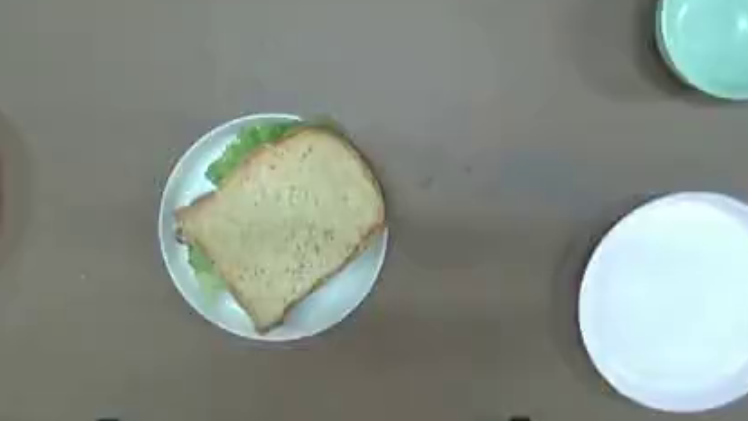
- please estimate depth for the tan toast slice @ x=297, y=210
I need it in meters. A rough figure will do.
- 0.51 meters
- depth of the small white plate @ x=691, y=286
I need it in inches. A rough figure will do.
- 23 inches
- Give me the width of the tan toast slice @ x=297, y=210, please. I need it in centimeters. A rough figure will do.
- 14 centimeters
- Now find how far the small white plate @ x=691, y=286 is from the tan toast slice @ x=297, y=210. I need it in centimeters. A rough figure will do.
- 34 centimeters
